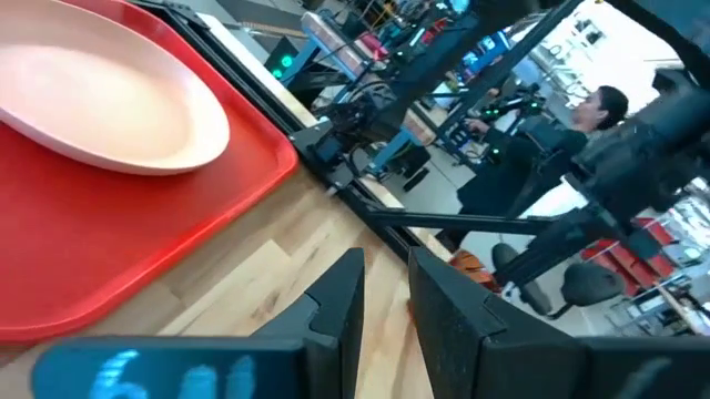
Suppose the gripper extends 14 cm forward. Do the fingertips end up beyond the point level with the tray at [166, 239]? (yes/no) No
Is the gap between the gripper fingertips and the plate at [105, 94] larger than 58 cm, measured in a straight line? (yes/no) No
Tell me if the tray at [166, 239] is up or down from the plate at [105, 94] in this photo. Down
